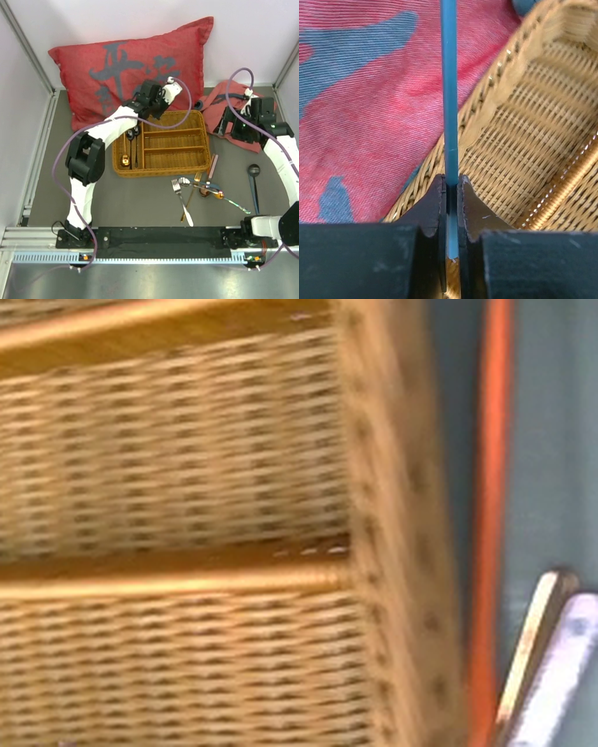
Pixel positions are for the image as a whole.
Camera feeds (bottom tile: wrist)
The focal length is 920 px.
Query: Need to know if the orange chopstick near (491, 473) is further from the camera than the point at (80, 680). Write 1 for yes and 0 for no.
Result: 0
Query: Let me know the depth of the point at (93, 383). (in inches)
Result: 14.9in.
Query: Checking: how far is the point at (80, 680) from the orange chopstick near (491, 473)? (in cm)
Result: 19.7cm.
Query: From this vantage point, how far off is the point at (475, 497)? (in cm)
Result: 31.5cm.
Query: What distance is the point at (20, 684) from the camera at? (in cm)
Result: 40.8cm.
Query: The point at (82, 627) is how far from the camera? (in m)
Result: 0.389m.
